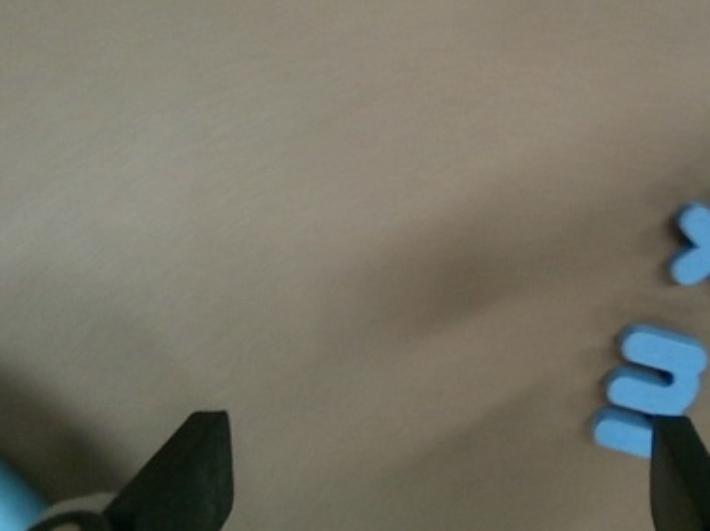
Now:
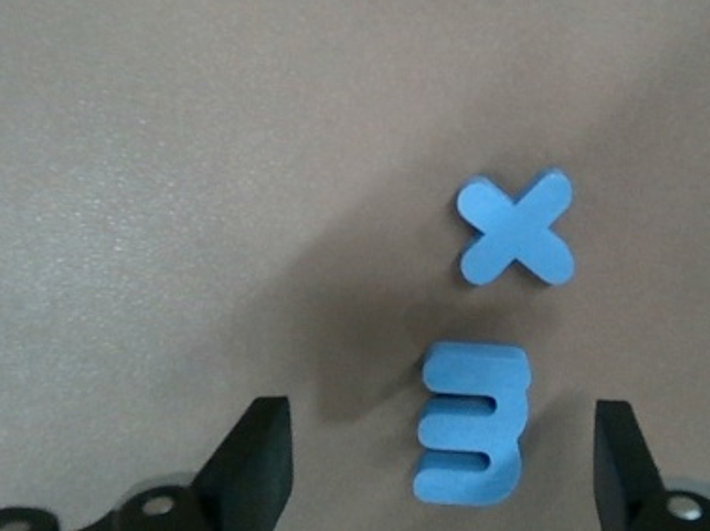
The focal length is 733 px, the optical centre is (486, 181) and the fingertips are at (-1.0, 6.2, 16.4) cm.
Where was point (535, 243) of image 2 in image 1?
out of view
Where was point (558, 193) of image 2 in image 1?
out of view
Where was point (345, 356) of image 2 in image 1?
[557, 321]
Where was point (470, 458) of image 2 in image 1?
[643, 417]
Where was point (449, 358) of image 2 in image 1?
[644, 337]
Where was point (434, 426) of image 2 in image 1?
[622, 387]
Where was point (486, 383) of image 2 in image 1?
[670, 361]
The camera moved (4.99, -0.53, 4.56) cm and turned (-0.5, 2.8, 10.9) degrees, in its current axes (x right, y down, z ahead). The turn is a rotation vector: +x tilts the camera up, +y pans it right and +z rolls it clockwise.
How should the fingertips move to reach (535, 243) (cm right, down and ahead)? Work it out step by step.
Same point in image 1: out of view, so can't triangulate
Depth by eye ≈ 15.4 cm
Right of the camera = (x - centre x) * depth / focal length = (535 - 486) * 15.4 / 733 = 1.0 cm
Down from the camera = (y - centre y) * depth / focal length = (243 - 181) * 15.4 / 733 = 1.3 cm
From the fingertips = (right, down, depth) - fingertips = (1.0, 1.3, 15.4) - (-1.0, 6.2, 16.4) = (2.0, -4.9, -1.0) cm
Would closing now pinch that exact spot? no
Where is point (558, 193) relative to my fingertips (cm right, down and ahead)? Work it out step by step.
Same point in image 1: out of view, so can't triangulate
Depth by eye ≈ 15.2 cm
Right of the camera = (x - centre x) * depth / focal length = (558 - 486) * 15.2 / 733 = 1.5 cm
Down from the camera = (y - centre y) * depth / focal length = (193 - 181) * 15.2 / 733 = 0.2 cm
From the fingertips = (right, down, depth) - fingertips = (1.5, 0.2, 15.2) - (-1.0, 6.2, 16.4) = (2.5, -6.0, -1.2) cm
Would closing now pinch that exact spot? no
